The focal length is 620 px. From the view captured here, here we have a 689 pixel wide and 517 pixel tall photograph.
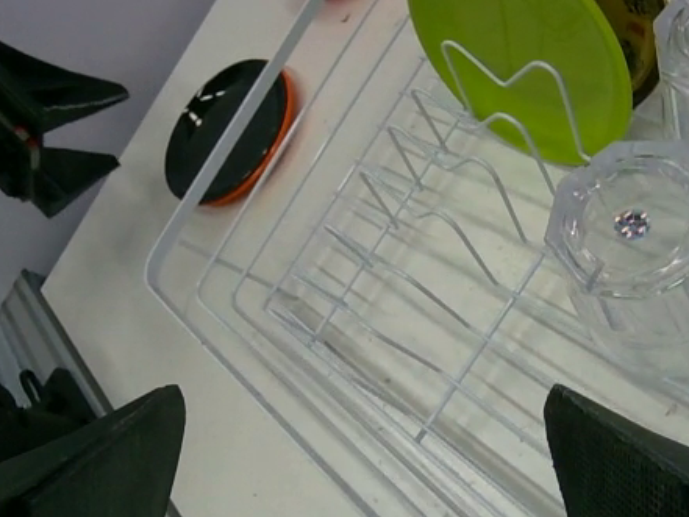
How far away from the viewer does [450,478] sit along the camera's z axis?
34.9 cm

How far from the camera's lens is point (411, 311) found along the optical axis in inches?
16.13

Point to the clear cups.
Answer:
(650,242)

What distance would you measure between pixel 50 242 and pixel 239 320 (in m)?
0.393

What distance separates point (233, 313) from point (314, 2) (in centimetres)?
24.7

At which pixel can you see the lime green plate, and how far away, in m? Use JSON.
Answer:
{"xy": [517, 32], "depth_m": 0.319}

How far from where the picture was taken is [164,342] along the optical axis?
558mm

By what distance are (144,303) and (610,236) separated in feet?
1.551

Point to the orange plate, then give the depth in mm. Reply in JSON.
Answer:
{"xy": [263, 156], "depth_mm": 536}

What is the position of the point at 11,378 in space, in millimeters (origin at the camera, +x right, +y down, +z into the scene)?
(-376, 136, 694)

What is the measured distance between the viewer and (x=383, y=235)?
44.4 cm

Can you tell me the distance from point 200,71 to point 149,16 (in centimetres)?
11.2

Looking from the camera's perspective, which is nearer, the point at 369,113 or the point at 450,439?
the point at 450,439

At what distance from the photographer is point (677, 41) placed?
24.6cm

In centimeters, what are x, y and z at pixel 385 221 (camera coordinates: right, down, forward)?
(3.0, -2.7, 45.3)

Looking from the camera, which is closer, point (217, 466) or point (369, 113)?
point (217, 466)

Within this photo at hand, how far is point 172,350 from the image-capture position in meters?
0.547

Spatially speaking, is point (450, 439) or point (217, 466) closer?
point (450, 439)

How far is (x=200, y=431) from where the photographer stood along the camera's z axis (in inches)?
19.24

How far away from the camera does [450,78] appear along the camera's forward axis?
1.299 ft
